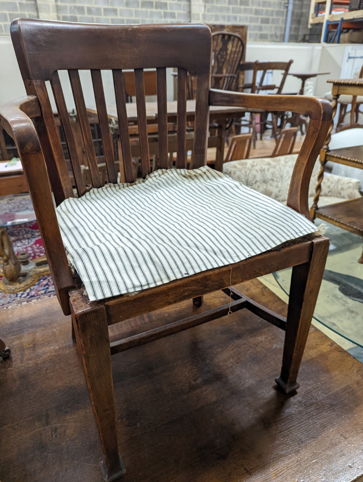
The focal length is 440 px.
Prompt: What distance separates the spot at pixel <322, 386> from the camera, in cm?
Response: 109.8

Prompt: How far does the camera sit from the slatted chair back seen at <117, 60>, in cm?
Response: 103.2

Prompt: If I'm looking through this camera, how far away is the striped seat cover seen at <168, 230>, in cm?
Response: 85.4

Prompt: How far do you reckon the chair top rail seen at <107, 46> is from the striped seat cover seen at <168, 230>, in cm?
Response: 47.8

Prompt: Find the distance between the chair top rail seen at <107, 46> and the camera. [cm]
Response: 101.4

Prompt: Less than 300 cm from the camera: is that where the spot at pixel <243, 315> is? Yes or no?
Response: Yes

